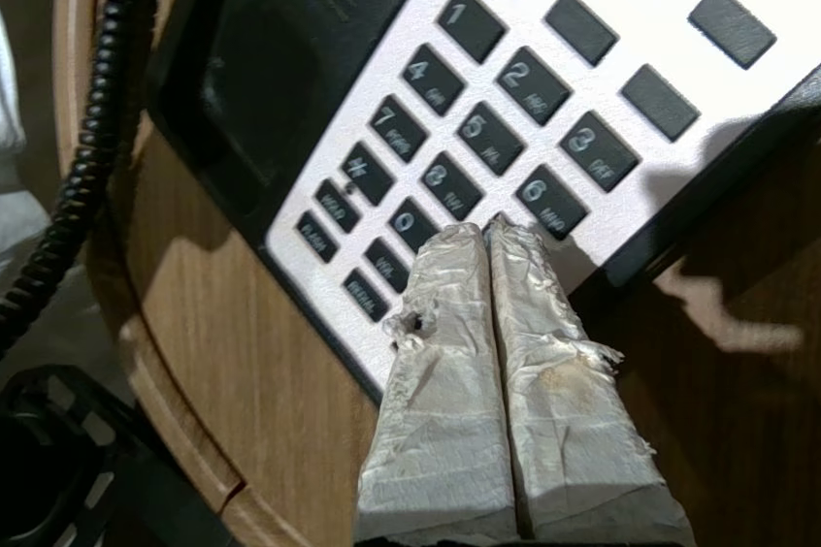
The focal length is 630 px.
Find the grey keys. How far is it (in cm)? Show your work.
Position in the image: (487, 134)
Edges: (468, 116), (512, 161)
Apparent size = √((512 − 468)² + (161 − 116)²) = 63 px
Actual size ≈ 1.5 cm
Depth = focal length × actual size / apparent size = 630 × 1.5 / 63 = 15.0 cm
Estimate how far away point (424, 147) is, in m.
0.16
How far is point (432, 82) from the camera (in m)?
0.15
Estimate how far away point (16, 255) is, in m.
0.45
